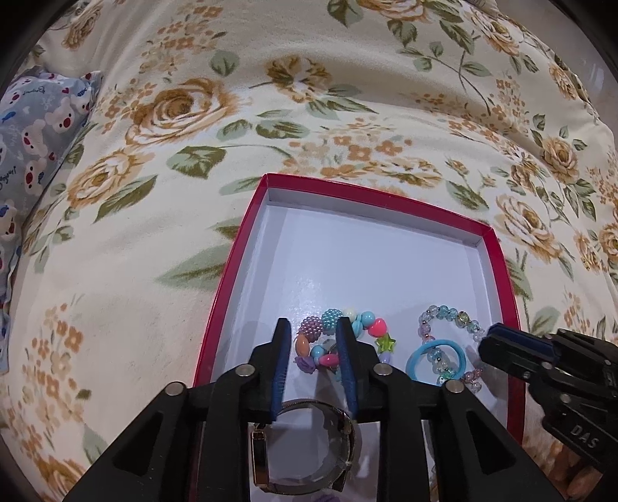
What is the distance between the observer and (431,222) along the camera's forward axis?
18.7 cm

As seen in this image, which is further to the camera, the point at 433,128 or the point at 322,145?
the point at 433,128

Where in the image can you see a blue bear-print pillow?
(34, 128)

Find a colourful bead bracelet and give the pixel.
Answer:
(370, 328)

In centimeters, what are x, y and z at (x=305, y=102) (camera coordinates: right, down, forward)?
(-1.1, -23.9, 29.4)

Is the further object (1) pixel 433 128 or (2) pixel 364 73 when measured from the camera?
(1) pixel 433 128

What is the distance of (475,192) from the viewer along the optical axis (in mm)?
245

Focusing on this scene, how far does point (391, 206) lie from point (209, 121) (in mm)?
274

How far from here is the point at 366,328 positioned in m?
0.147

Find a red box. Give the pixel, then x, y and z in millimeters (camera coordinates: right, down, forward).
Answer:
(247,247), at (-43, -11, 153)

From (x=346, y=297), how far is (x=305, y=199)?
0.085 meters

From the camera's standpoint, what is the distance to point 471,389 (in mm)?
127

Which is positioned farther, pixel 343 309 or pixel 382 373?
pixel 343 309

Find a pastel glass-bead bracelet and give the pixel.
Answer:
(452, 316)

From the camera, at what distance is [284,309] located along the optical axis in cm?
14.7

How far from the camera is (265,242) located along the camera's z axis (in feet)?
0.561

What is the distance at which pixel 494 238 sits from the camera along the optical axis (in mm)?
173

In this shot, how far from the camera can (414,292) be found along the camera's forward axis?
164 mm

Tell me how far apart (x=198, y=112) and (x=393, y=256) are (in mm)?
329

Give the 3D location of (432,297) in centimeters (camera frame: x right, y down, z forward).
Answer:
(9.0, 2.5, 16.3)

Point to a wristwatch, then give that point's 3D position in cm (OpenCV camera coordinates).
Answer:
(304, 463), at (-0.4, 11.3, 10.0)

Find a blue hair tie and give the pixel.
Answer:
(417,359)

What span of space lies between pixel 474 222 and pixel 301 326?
0.584ft
